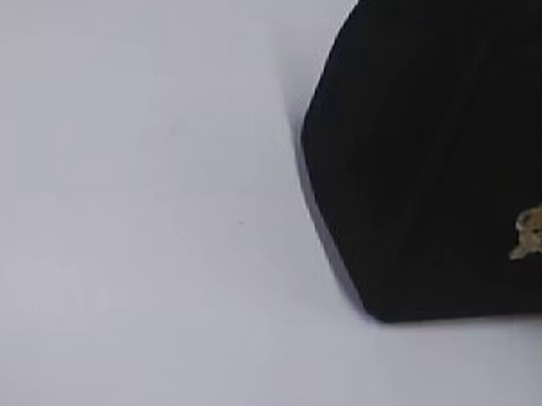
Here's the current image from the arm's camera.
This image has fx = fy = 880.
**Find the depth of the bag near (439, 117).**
About 350 millimeters.

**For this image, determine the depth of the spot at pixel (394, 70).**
The depth is 369 millimeters.

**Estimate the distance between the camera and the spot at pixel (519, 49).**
Approximately 327 millimeters.

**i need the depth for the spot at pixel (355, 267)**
I'd estimate 392 millimeters.

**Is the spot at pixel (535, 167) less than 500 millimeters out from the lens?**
yes

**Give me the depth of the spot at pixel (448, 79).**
Estimated at 345 millimeters.

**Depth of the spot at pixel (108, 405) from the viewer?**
That's 323 millimeters.

